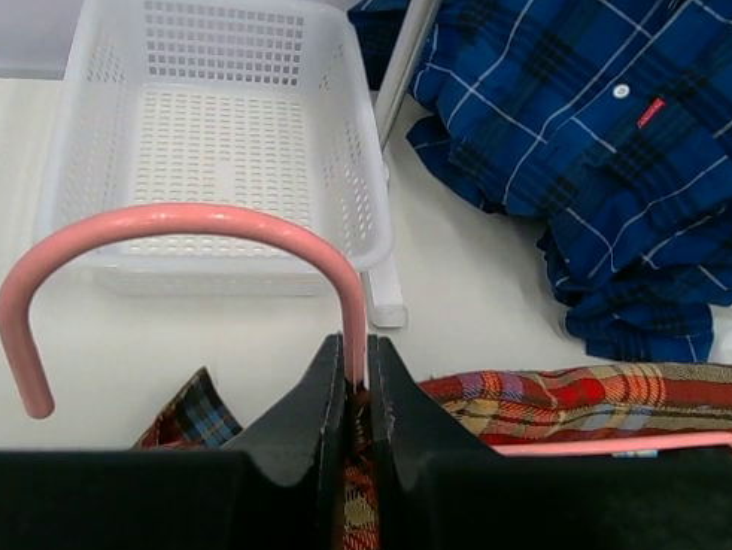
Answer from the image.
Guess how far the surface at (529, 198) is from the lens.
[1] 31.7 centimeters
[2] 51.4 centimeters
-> 2
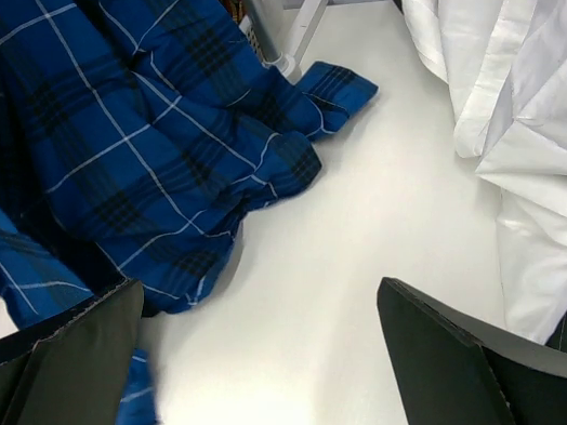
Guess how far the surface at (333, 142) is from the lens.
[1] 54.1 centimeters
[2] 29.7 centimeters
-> 1
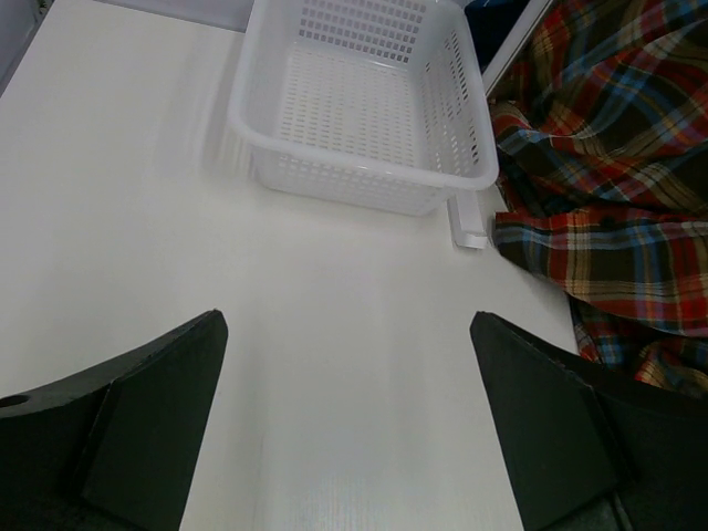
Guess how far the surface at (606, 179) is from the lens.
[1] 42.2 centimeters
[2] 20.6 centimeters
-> 1
